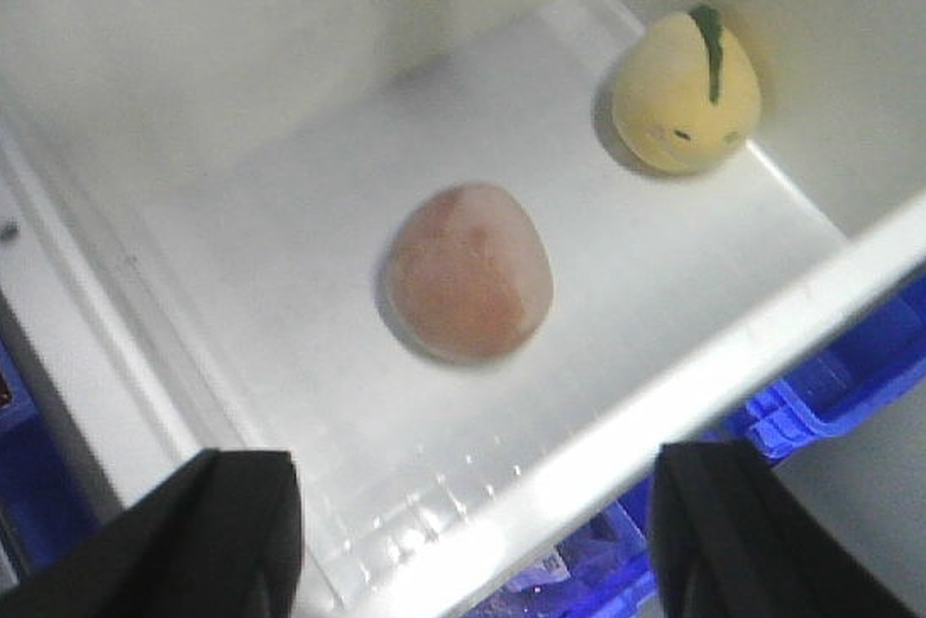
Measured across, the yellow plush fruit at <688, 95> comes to 8.0 cm.
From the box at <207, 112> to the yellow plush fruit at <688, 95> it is 25.2 cm.
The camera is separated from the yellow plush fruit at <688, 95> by 44.9 cm.
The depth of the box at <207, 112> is 42.9 cm.
